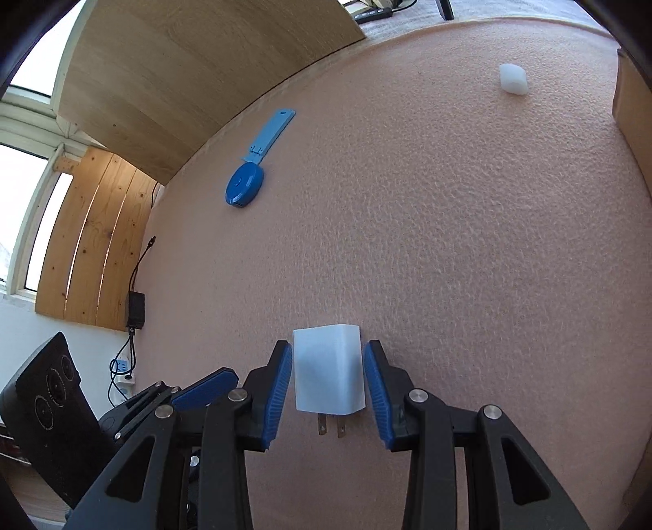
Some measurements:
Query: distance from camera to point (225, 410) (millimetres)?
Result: ~70 millimetres
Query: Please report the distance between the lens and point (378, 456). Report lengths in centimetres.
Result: ~12 centimetres
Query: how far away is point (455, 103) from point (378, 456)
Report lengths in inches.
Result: ~9 inches
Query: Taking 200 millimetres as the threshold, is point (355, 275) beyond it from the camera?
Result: No
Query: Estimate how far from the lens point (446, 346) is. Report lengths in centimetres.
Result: ~11 centimetres
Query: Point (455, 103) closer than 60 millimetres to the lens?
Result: No
